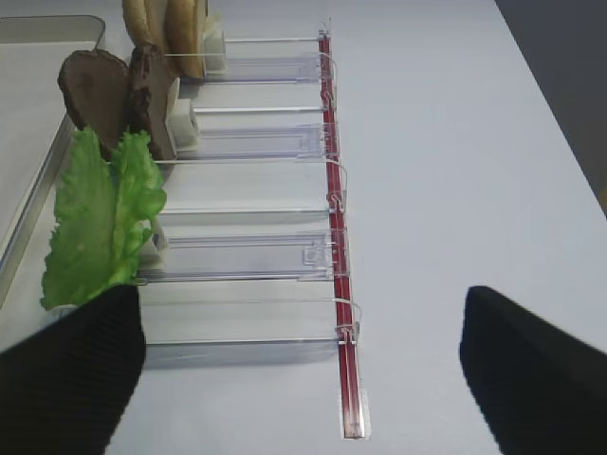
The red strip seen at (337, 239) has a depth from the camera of 34.0 cm.
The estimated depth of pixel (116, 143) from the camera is 34.0 cm.
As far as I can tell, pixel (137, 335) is 11.8 cm from the camera.
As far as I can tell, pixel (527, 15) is 56.5 cm from the camera.
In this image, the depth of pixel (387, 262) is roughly 32.8 cm.
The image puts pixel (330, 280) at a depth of 32.0 cm.
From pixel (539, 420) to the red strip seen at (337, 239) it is 25.5 cm.
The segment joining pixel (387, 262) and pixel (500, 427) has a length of 22.7 cm.
